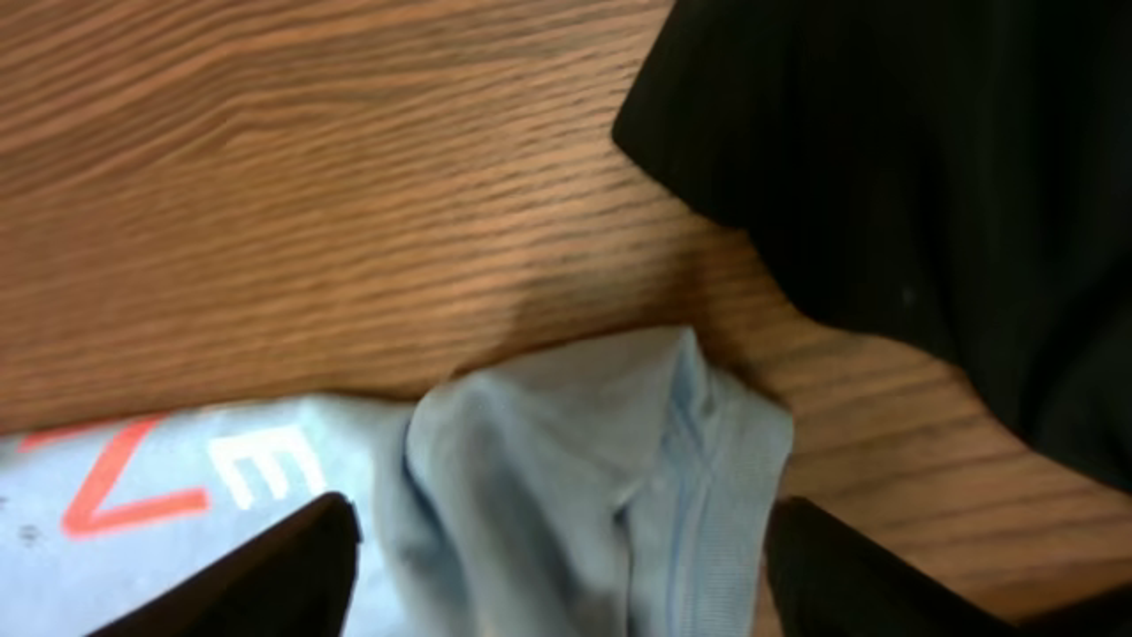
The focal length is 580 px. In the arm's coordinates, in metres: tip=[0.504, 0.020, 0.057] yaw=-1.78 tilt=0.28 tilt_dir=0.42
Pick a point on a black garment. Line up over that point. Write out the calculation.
Black garment: at (897, 131)
Spot straight below the gripper: (594, 418)
Offset right in the image ≈ 0.061 m
Offset up in the image ≈ 0.067 m
Image right, in the arm's axes = (cos(yaw), sin(yaw)) = (cos(-1.78), sin(-1.78)) = (-0.208, -0.978)
Image up, in the arm's axes = (-sin(yaw), cos(yaw)) = (0.978, -0.208)
Move = offset right * image right + offset up * image up = 0.061 * (-0.208, -0.978) + 0.067 * (0.978, -0.208) = (0.053, -0.074) m
New position = tip + move = (0.504, 0.020) + (0.053, -0.074) = (0.557, -0.054) m
Distance to move = sqrt(0.053^2 + (-0.074)^2) = 0.091 m
Lined up to begin with (within 0.02 m)? 0.091 >= 0.02, so no
